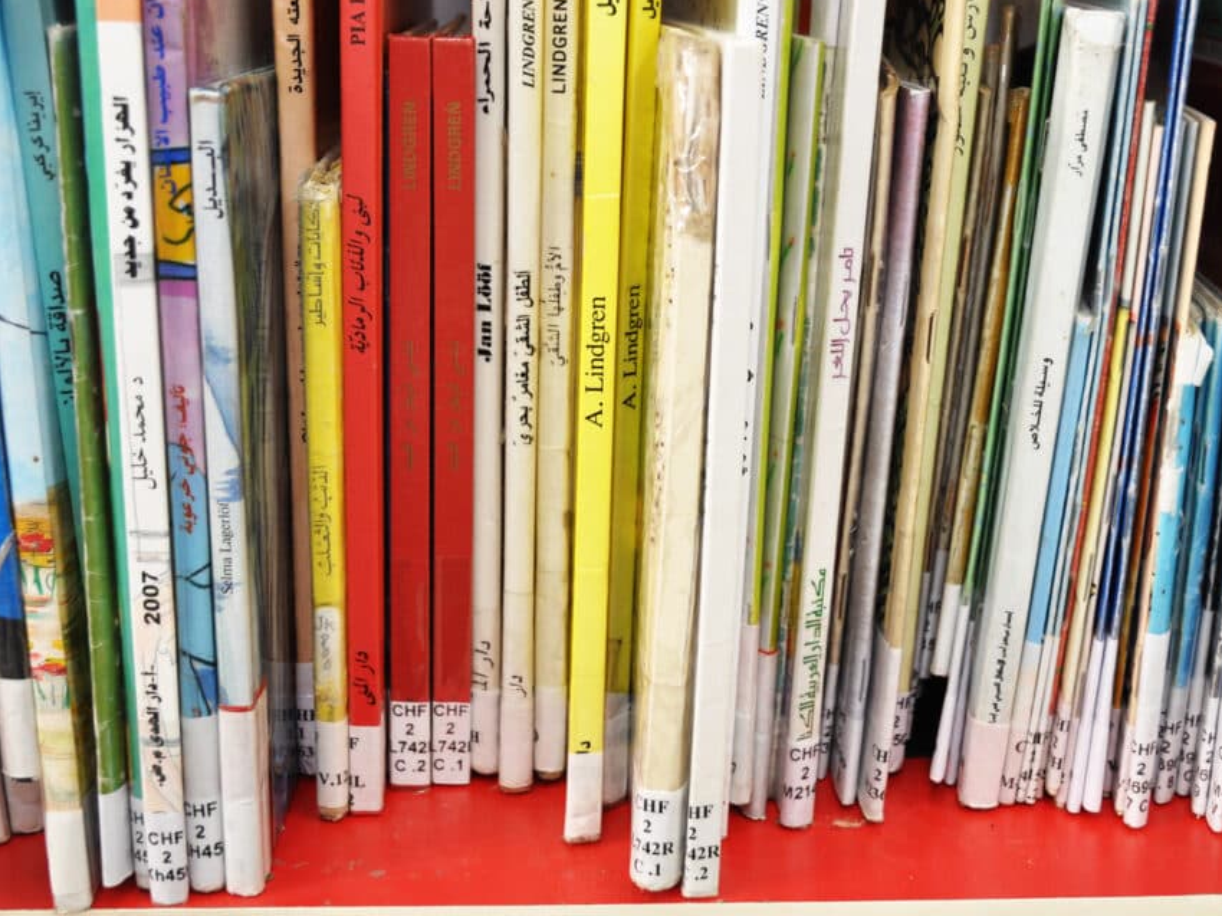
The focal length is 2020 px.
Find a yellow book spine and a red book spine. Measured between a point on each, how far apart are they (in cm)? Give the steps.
Yellow book spine: at (325, 472), depth ≈ 57.8 cm
Red book spine: at (455, 401), depth ≈ 58.1 cm
Gap across the image ≈ 4.2 cm
Depth gap = 58.1 − 57.8 = 0.3 cm
Straight-line distance = √(gap across the image² + depth gap²) = √(4.2² + 0.3²) = 4.2 cm
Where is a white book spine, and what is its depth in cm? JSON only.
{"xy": [555, 296], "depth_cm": 57.6}
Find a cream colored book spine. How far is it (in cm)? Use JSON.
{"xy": [519, 295], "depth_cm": 57.5}
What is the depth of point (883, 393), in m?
0.580
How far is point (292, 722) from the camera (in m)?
0.611
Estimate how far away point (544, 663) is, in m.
0.605
